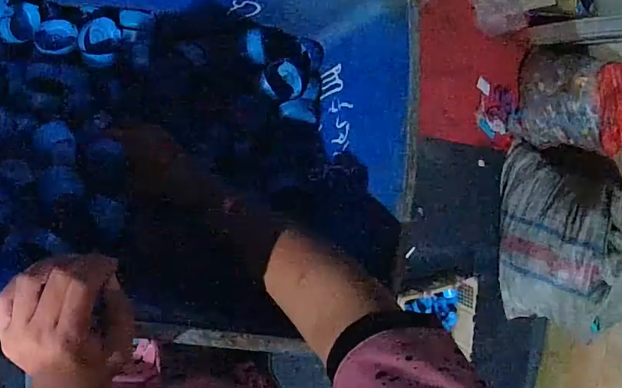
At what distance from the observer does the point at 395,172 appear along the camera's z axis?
49.5 cm

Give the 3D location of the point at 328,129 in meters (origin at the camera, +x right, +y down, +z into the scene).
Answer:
(0.026, -0.087, 0.636)

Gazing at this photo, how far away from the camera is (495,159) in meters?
1.842

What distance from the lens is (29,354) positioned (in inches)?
10.87

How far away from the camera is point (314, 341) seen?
0.382 meters

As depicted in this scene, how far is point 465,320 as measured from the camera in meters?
1.649

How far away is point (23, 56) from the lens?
0.507 meters

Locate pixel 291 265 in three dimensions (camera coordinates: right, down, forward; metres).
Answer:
(-0.017, 0.060, 0.396)

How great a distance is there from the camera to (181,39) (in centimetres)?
61.7

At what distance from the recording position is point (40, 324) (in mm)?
280

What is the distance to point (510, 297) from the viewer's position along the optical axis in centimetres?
175.4

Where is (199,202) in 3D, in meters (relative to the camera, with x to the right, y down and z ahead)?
(-0.137, 0.010, 0.567)
